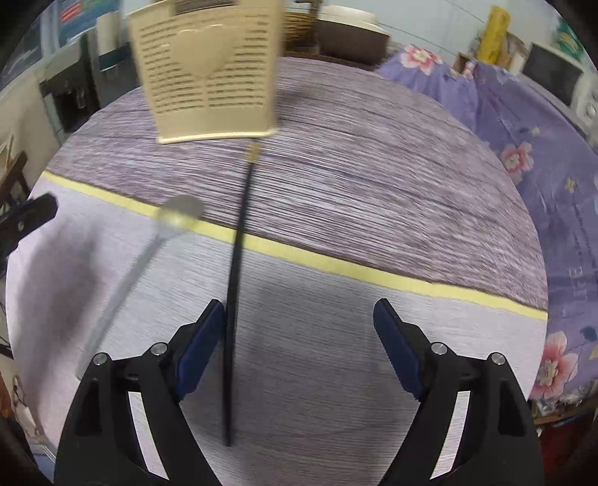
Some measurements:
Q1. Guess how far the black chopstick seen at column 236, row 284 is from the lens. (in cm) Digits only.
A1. 13.0

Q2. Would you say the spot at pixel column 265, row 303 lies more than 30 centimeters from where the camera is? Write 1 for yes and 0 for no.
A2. 0

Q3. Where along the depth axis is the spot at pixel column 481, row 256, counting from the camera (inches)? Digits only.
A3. 6.1

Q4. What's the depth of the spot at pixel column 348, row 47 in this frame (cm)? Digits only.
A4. 49.2

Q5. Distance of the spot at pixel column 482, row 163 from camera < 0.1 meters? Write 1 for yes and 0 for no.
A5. 0

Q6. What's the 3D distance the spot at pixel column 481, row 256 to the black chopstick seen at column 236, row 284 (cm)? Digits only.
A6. 19.9

